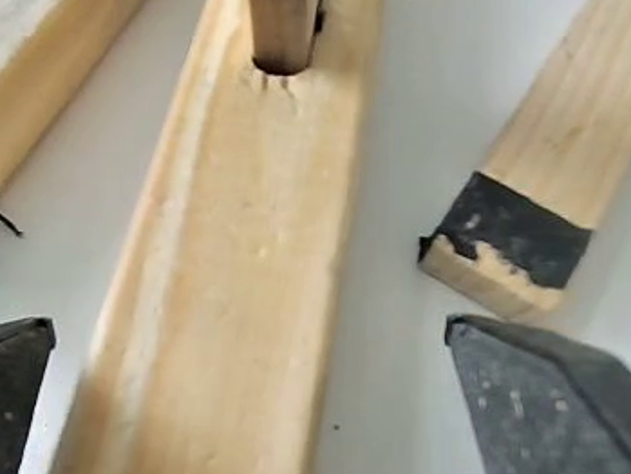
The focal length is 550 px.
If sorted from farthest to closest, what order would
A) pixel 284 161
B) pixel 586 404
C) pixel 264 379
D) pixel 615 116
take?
pixel 615 116
pixel 284 161
pixel 264 379
pixel 586 404

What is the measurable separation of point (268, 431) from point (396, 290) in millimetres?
49

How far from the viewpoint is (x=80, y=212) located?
118 mm

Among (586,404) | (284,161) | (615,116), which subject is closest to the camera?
(586,404)

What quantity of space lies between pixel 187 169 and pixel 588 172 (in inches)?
3.35

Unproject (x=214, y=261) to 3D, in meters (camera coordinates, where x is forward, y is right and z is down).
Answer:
(0.094, -0.018, 0.004)

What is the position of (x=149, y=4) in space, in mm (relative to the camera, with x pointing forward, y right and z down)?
(151, -45, -62)

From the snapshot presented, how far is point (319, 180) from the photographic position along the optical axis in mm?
105

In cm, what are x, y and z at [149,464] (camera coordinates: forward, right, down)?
(7.7, -2.5, 3.4)

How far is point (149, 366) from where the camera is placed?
0.276 feet

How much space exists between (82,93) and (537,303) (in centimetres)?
11.3

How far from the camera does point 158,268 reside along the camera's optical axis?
93mm

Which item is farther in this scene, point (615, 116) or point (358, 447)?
point (615, 116)

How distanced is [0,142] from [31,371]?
5.4cm

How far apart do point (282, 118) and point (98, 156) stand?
46 millimetres

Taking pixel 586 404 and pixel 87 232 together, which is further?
pixel 87 232

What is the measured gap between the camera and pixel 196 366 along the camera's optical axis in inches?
3.35

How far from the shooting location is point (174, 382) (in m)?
0.083

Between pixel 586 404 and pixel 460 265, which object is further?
pixel 460 265

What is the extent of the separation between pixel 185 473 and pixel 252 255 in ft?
0.124

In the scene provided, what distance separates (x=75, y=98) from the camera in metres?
0.133

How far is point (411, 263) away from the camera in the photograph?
0.123 meters

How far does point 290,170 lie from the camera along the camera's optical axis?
10.5cm
